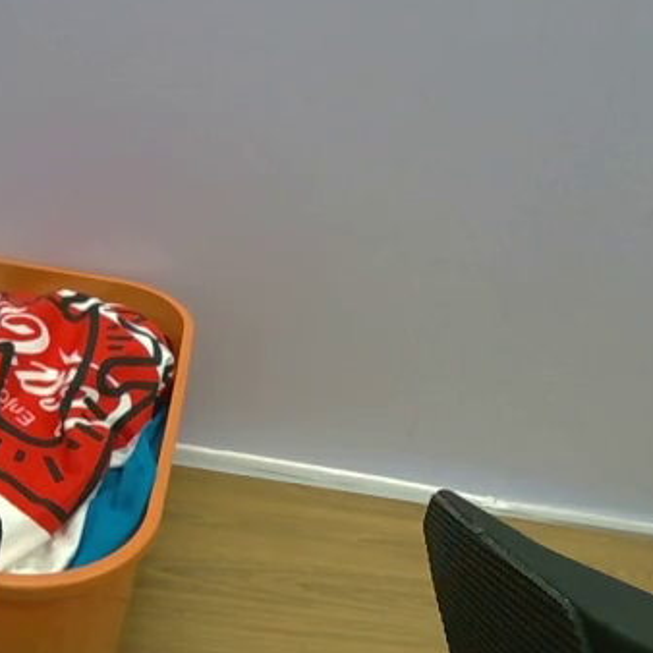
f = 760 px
I need to line up with the basket near (31, 640). How far sideways?
a) left: 0.112 m
b) right: 0.112 m
a
Please estimate how far the basket near (31, 640) lies ahead of the gripper tips along its pointing axis.
a) 0.150 m
b) 0.062 m
c) 0.233 m
d) 0.096 m
d
